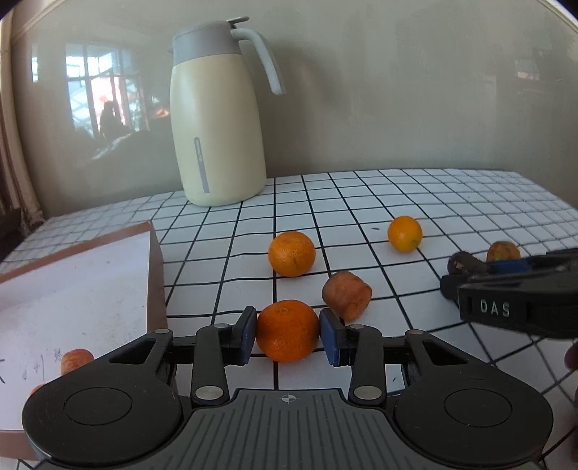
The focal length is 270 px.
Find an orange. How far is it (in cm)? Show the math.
Position in the image: (288, 327)
Endpoints: (287, 299), (287, 362)
Span in the image = 362 − 299 = 63 px
True span ≈ 3.4 cm
Depth = focal length × true span ÷ span in the image = 270 × 3.4 ÷ 63 = 14.6 cm
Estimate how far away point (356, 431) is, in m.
0.047
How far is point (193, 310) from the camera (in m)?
0.206
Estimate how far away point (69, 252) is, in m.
0.222
